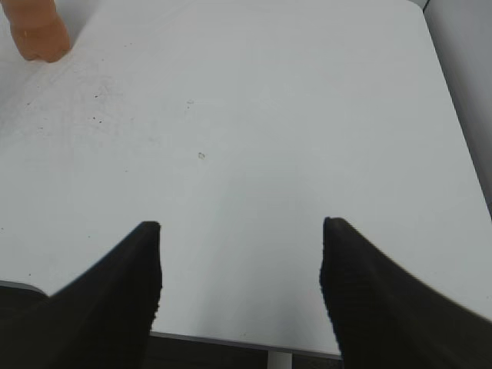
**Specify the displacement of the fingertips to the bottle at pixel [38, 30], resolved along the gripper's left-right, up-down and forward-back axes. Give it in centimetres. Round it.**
23 centimeters to the left, 4 centimeters up, 38 centimeters forward

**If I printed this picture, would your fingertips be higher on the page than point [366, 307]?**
yes

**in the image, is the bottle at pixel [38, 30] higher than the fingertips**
yes

